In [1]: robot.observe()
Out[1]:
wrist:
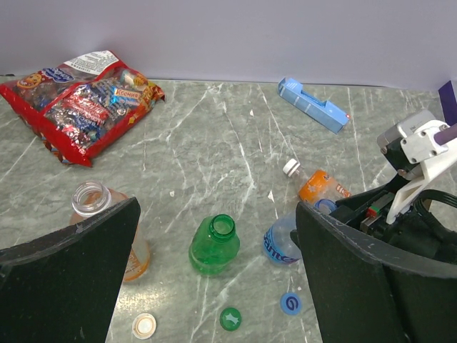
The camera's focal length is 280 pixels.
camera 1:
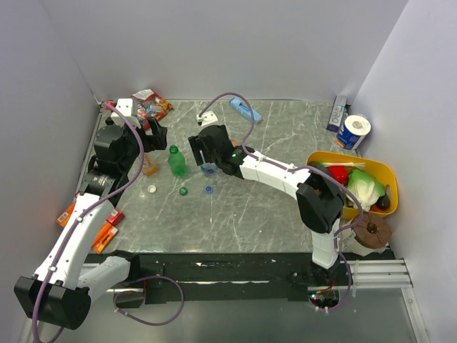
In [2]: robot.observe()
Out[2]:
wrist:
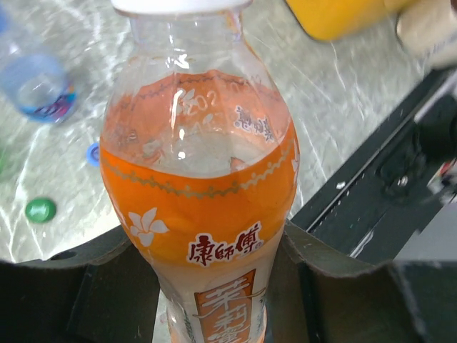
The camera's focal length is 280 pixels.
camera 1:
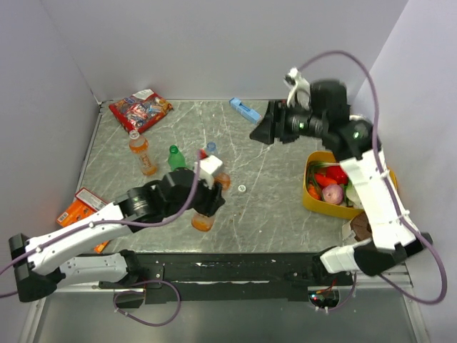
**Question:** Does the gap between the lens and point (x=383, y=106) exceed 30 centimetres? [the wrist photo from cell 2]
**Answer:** yes

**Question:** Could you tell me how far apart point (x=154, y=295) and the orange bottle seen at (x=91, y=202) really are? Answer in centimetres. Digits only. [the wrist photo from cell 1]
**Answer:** 22.1

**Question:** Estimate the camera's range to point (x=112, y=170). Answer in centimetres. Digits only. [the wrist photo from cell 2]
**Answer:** 6.8

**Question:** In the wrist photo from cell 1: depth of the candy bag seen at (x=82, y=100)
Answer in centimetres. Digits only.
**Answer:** 47.0

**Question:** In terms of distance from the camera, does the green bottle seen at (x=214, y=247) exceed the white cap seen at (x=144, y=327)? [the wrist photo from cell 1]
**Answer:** no

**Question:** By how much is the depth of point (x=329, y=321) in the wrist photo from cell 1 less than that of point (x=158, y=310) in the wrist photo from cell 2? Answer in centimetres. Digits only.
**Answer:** 24.4

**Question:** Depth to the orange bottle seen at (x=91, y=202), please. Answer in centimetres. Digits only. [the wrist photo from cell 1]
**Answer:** 23.6

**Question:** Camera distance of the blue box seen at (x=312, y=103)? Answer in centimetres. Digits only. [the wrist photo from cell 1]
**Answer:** 60.7

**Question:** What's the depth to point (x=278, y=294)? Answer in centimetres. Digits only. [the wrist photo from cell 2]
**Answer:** 8.9

